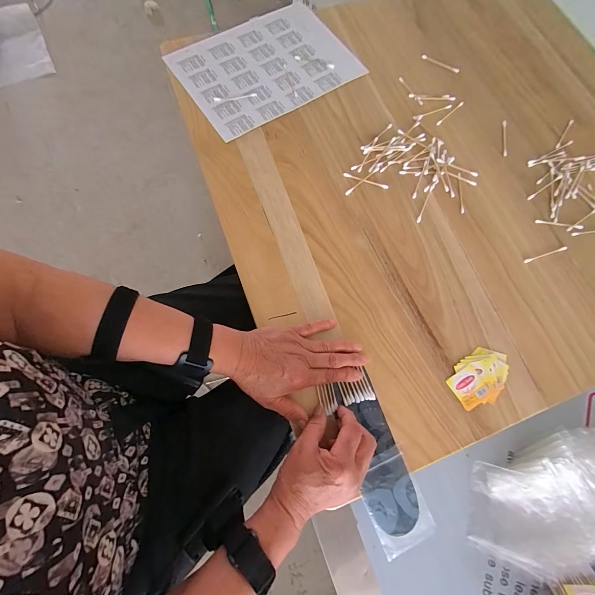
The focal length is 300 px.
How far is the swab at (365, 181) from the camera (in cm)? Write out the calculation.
Opposite edges: (346, 191), (388, 186)
Real size ≈ 6.5 cm
Apparent size = √((388 − 346)² + (191 − 186)²) = 42 px
Distance from the camera = focal length × real size / apparent size = 300 × 6.5 / 42 = 46.4 cm
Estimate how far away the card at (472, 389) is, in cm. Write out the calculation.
Opposite edges: (465, 366), (491, 403)
Real size ≈ 5.9 cm
Apparent size = √((491 − 465)² + (403 − 366)²) = 45 px
Distance from the camera = focal length × real size / apparent size = 300 × 5.9 / 45 = 39.3 cm
